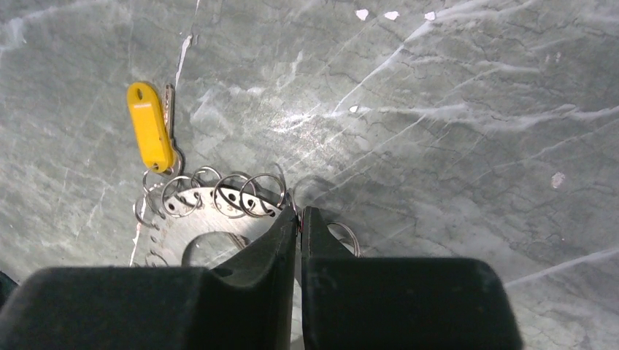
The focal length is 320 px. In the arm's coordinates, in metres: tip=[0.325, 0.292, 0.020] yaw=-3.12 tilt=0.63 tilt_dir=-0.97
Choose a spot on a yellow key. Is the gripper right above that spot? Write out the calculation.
Yellow key: pixel (142, 100)
Where the gripper would land: (309, 206)
Offset right in the picture ≈ -0.091 m
Offset up in the picture ≈ 0.048 m
Picture right, in the arm's axes = (cos(yaw), sin(yaw)) = (cos(-3.12), sin(-3.12)) = (-1.000, -0.022)
Picture up, in the arm's axes = (-sin(yaw), cos(yaw)) = (0.022, -1.000)
Move = offset right · picture right + offset up · picture up = -0.091 · (-1.000, -0.022) + 0.048 · (0.022, -1.000) = (0.092, -0.046) m
Target = tip + move = (0.325, 0.292) + (0.092, -0.046) = (0.417, 0.246) m
Distance to move = √(0.092² + (-0.046)²) = 0.103 m
Lined up (within 0.02 m)? 0.103 ≥ 0.02, so no
